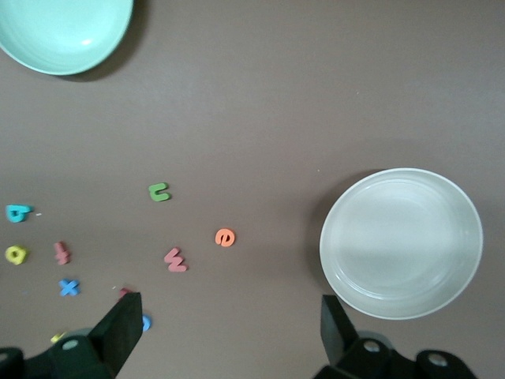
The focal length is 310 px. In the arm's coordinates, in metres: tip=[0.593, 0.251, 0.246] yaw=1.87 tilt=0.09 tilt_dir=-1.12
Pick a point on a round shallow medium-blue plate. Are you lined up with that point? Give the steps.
Round shallow medium-blue plate: at (57, 37)
Where the gripper would land: (262, 210)
Gap right in the picture ≈ -0.266 m
Gap up in the picture ≈ 0.231 m
Picture right, in the arm's axes = (cos(yaw), sin(yaw)) = (cos(1.87), sin(1.87)) = (-0.295, 0.956)
Picture up, in the arm's axes = (-sin(yaw), cos(yaw)) = (-0.956, -0.295)
Move = gap right × picture right + gap up × picture up = -0.266 × (-0.295, 0.956) + 0.231 × (-0.956, -0.295) = (-0.142, -0.322) m
Target = tip + move = (0.593, 0.251) + (-0.142, -0.322) = (0.451, -0.071) m
Length of the move = √((-0.142)² + (-0.322)²) = 0.352 m
Lined up (within 0.02 m)? 0.352 ≥ 0.02, so no
